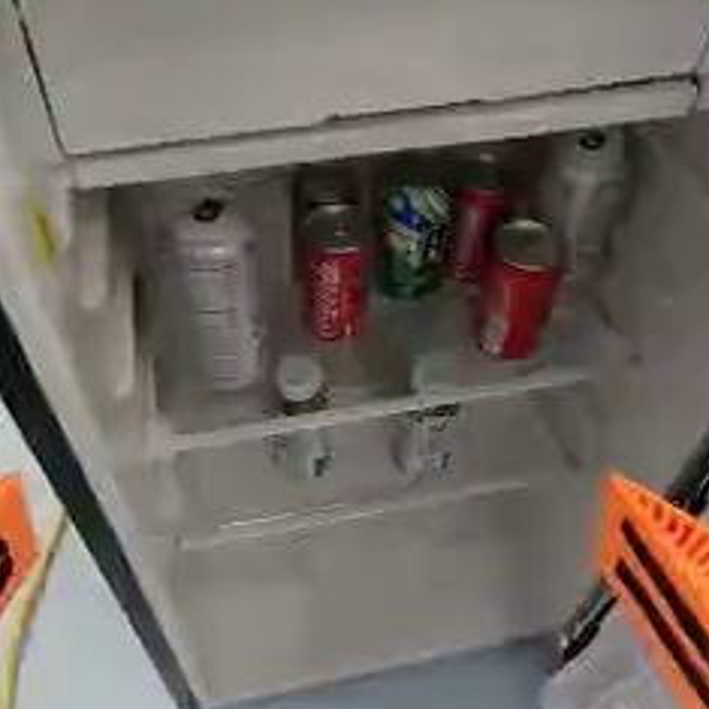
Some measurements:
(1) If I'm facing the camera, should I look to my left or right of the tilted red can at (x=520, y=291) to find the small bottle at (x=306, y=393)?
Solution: Right
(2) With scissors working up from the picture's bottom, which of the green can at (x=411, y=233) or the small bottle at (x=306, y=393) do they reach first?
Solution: The small bottle
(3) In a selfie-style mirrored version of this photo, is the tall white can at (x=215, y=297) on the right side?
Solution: Yes
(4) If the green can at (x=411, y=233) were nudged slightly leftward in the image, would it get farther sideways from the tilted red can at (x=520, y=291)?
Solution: Yes
